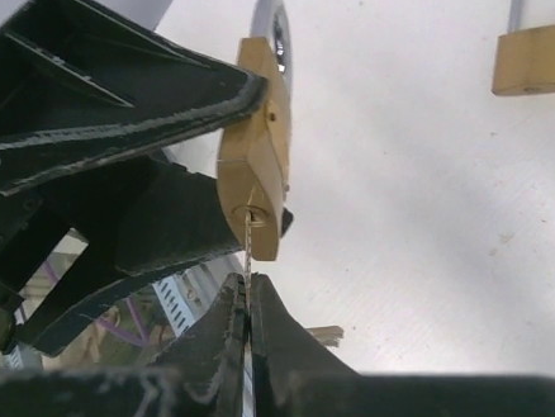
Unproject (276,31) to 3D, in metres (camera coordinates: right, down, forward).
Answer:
(0.000, -0.064, 0.180)

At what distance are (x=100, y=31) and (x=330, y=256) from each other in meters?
0.33

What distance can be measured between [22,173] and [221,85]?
0.06 metres

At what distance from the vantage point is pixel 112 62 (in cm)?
15.8

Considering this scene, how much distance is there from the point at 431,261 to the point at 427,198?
0.171 feet

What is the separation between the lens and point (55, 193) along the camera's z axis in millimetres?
193

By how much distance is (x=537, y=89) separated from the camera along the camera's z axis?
36.7cm

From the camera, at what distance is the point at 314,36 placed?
0.52 m

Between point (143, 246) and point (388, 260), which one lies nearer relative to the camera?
point (143, 246)

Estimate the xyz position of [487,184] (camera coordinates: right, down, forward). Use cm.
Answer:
(16.0, -1.8, 38.4)

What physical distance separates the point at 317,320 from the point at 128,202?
0.28m

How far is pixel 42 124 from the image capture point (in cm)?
14.8

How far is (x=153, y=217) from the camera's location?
0.21m

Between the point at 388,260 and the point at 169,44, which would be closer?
the point at 169,44

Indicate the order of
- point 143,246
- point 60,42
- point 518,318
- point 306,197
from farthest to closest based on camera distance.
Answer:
point 306,197
point 518,318
point 143,246
point 60,42

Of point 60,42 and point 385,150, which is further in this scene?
point 385,150

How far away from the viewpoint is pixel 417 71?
0.44 metres

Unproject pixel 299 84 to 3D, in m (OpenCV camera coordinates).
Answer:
(0.022, -0.129, 0.520)

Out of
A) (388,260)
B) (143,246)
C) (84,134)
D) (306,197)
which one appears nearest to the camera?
(84,134)

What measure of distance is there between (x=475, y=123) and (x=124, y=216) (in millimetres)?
297

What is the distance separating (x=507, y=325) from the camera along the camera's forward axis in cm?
35.6

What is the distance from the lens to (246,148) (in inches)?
5.48

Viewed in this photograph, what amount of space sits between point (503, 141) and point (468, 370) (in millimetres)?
174
